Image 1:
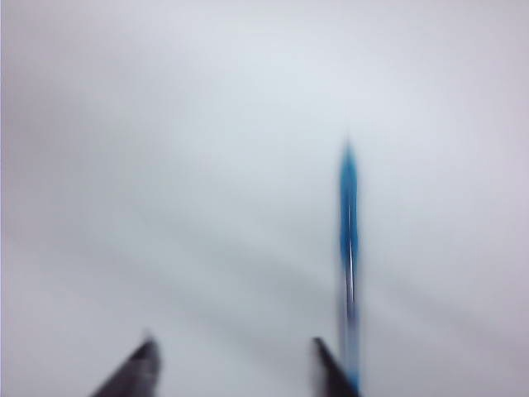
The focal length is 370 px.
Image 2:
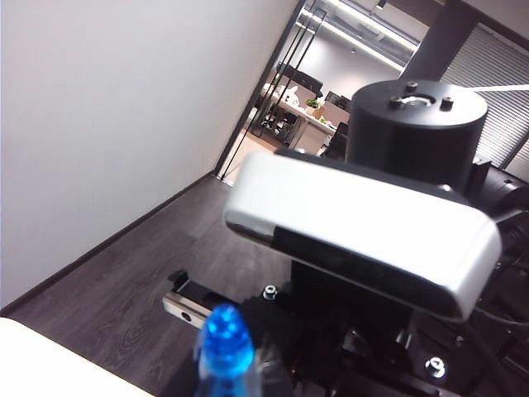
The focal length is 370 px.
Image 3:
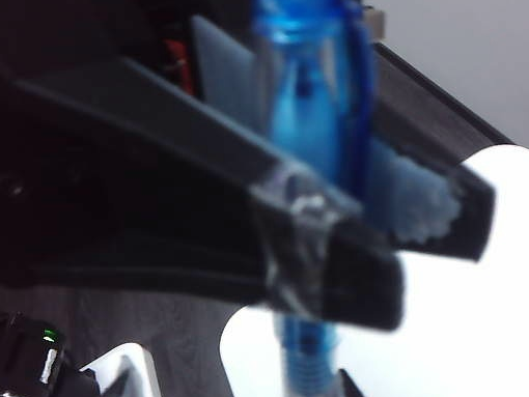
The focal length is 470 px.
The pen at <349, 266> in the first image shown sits 21.9 centimeters from the camera.
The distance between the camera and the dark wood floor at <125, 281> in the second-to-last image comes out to 184.6 centimeters.
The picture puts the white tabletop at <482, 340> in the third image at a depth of 48.5 centimeters.
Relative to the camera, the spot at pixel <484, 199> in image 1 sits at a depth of 20.6 centimeters.
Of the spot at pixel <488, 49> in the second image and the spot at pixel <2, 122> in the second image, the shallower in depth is the spot at pixel <2, 122> in the second image.
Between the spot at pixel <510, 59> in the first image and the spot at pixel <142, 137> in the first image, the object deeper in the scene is the spot at pixel <142, 137> in the first image.
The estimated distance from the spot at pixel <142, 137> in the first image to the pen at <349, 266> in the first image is 14.7 centimeters.
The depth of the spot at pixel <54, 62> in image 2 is 89.4 centimeters.
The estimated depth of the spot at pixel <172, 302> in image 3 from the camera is 180.8 centimeters.
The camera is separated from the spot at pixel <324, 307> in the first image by 22.5 centimeters.
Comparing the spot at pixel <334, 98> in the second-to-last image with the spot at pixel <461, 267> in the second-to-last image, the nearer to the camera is the spot at pixel <461, 267> in the second-to-last image.
